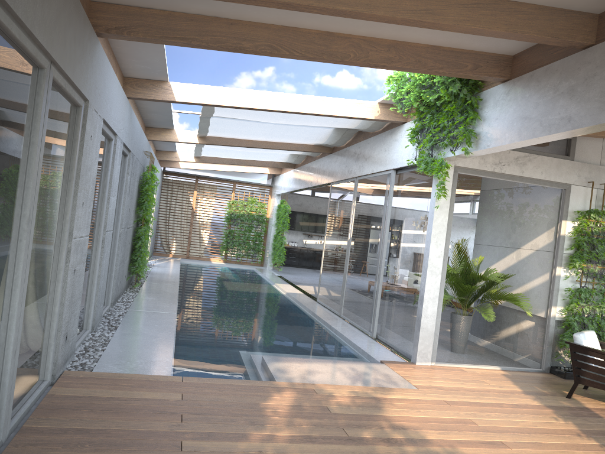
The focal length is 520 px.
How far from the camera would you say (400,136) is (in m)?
8.27

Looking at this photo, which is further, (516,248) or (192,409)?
(516,248)

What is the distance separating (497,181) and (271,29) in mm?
3840

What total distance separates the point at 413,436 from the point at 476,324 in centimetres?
317

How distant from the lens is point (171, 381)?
4954 mm

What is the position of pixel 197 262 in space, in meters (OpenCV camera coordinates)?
(-3.71, 1.26, 18.53)

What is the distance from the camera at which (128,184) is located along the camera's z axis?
8.43 meters

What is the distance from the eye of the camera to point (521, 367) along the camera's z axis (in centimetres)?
726

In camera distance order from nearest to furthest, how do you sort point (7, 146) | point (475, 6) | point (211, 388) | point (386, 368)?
point (7, 146)
point (475, 6)
point (211, 388)
point (386, 368)

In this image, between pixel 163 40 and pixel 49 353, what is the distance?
9.67ft

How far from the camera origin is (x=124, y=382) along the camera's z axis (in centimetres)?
477

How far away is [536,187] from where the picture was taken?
7.25 metres

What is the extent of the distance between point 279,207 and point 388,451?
15367 millimetres

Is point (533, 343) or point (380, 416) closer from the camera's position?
point (380, 416)

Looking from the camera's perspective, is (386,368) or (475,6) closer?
(475,6)

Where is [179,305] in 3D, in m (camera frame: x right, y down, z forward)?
(-2.25, 1.45, 9.61)

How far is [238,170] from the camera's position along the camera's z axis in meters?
18.4

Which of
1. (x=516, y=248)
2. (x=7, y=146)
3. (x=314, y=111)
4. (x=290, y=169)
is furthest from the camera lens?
(x=290, y=169)

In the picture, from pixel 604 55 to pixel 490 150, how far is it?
1.73 meters

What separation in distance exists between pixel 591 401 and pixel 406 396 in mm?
2422

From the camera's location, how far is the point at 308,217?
21761mm

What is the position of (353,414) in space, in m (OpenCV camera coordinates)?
(0.45, 1.66, 4.65)

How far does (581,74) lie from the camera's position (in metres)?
4.49
